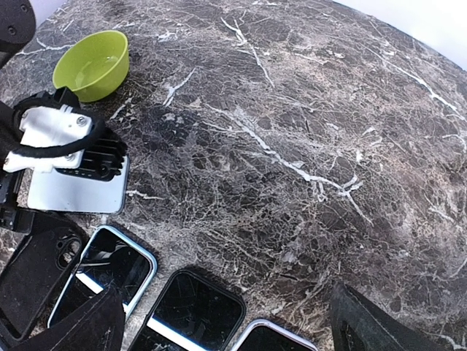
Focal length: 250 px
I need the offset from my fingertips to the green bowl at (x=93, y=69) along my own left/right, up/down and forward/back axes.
The green bowl at (x=93, y=69) is 19.7 cm left, 9.6 cm up and 28.1 cm forward.
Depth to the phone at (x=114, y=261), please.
Looks like 21.6 cm.
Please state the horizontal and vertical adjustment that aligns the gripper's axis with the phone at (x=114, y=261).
To line the gripper up with the phone at (x=114, y=261) in its own frame, it should move 11.0 cm left and 8.0 cm down.
